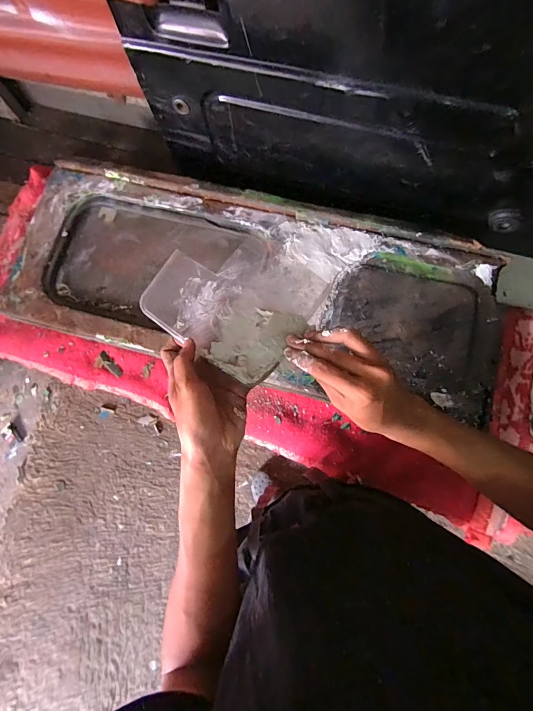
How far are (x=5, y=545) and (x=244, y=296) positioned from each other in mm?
1510

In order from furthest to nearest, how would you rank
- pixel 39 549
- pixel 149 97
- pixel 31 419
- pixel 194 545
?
1. pixel 31 419
2. pixel 39 549
3. pixel 149 97
4. pixel 194 545

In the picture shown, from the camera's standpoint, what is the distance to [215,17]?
495 mm

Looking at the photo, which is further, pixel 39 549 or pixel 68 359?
pixel 39 549

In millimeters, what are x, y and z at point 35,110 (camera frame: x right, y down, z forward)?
(-604, -641, 924)

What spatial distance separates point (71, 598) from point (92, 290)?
1.154m

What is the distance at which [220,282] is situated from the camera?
0.403 m

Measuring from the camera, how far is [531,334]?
698 mm

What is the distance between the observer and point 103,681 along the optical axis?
122.1 centimetres

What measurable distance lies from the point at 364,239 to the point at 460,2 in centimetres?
37.2

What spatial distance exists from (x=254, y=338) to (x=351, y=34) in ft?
1.432

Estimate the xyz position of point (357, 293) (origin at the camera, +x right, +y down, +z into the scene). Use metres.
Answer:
(0.182, -0.124, 0.720)

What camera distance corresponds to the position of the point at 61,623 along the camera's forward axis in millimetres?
1270

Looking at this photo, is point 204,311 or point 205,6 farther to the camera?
point 205,6

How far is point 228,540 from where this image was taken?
0.375 m

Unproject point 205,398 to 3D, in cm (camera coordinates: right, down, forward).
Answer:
(-5.9, 4.1, 35.2)

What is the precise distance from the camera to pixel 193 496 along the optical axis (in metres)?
0.352

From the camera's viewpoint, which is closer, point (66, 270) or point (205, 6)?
point (205, 6)

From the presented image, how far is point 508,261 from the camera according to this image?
710 mm

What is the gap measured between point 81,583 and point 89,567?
0.178ft

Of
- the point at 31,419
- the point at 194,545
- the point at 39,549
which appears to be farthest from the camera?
the point at 31,419

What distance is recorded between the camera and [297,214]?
74.9 cm

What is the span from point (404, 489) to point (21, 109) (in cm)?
128.0
